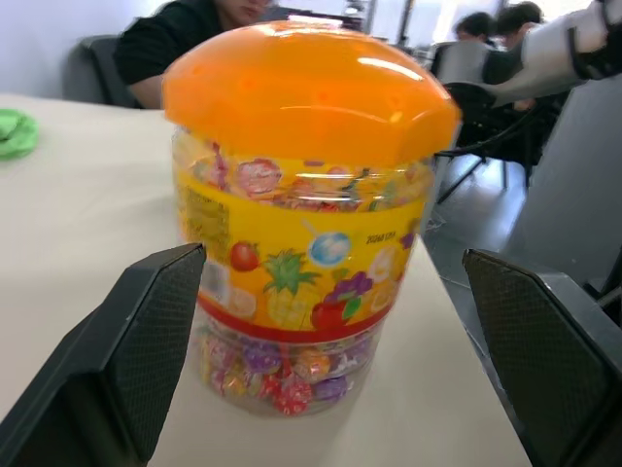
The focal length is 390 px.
would the jar at pixel column 312, row 126 be more than 5 centimetres across
Return JSON. Answer: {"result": true}
In the real world, how long is the jar at pixel column 312, row 126? Use centimetres. Return JSON. Answer: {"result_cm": 19.0}
